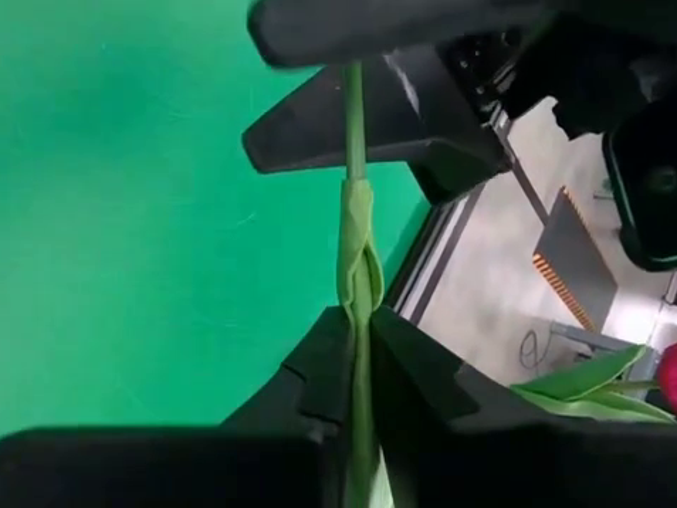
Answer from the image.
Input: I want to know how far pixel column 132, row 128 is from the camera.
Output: Around 311 millimeters.
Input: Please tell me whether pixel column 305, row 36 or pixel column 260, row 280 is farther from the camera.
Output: Pixel column 260, row 280.
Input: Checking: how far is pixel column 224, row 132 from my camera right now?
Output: Around 361 millimeters.
